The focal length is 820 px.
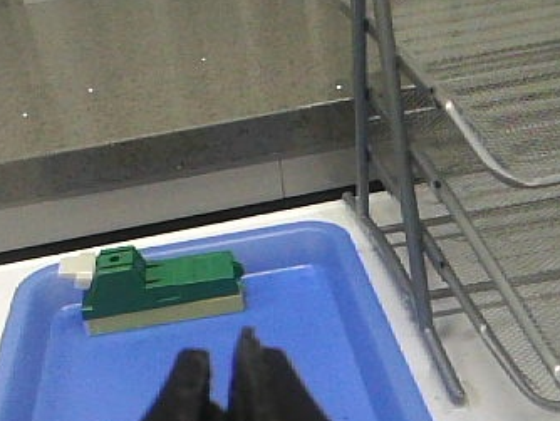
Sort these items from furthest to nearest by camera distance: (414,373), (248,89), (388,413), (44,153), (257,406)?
(248,89)
(44,153)
(414,373)
(388,413)
(257,406)

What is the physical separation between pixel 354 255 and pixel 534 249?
0.132 m

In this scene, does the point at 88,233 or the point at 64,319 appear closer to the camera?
the point at 64,319

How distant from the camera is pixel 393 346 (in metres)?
0.507

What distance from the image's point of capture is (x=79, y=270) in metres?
0.590

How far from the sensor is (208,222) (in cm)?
75.2

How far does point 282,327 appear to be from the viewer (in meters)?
0.582

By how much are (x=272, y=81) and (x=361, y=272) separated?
0.264m

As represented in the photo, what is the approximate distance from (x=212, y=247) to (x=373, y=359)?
0.600 ft

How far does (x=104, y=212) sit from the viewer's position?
72.8 centimetres

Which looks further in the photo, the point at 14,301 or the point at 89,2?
the point at 89,2

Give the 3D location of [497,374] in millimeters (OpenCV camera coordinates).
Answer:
(135, 102, 521)

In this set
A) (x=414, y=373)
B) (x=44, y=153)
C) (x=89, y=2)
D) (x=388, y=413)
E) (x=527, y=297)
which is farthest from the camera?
(x=89, y=2)

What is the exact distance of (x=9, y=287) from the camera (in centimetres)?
68.4

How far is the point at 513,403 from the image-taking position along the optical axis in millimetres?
497

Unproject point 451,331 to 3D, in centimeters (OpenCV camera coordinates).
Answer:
(11.6, 8.2, 56.5)

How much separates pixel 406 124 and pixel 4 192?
0.368 meters

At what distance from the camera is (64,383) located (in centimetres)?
55.5

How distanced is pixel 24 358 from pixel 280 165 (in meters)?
0.289

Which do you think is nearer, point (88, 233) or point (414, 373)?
point (414, 373)

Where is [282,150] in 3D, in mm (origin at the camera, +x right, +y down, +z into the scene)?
(2, -53, 729)

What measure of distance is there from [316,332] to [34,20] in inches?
29.24

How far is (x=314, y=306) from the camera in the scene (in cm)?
60.2
